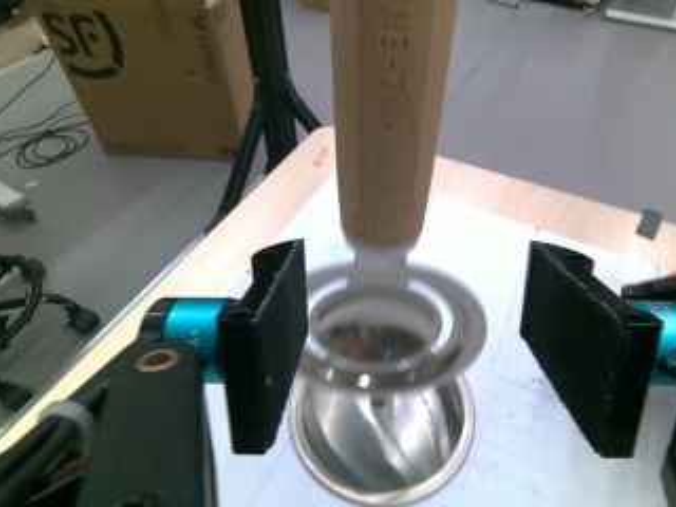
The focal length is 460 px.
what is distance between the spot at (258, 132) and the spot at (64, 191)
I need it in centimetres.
About 69 centimetres.
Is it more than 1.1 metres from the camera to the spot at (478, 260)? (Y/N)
N
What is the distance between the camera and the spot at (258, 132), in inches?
I'd estimate 55 inches.
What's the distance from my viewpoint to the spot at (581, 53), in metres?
2.23 metres, roughly.
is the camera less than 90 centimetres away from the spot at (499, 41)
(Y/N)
N
